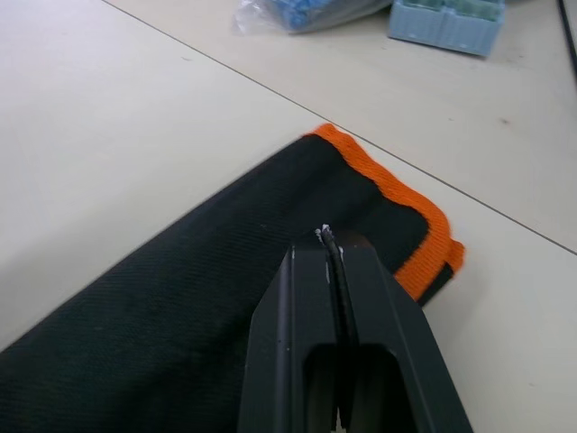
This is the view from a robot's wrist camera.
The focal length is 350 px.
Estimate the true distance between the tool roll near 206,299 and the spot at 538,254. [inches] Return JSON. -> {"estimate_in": 4.7}
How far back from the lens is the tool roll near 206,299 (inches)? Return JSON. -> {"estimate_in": 3.9}
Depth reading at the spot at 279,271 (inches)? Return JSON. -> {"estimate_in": 2.9}
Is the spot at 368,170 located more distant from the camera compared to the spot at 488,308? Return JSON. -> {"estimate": true}
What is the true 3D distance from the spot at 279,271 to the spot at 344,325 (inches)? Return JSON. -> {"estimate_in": 0.7}
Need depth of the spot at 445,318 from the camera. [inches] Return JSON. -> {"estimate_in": 4.2}
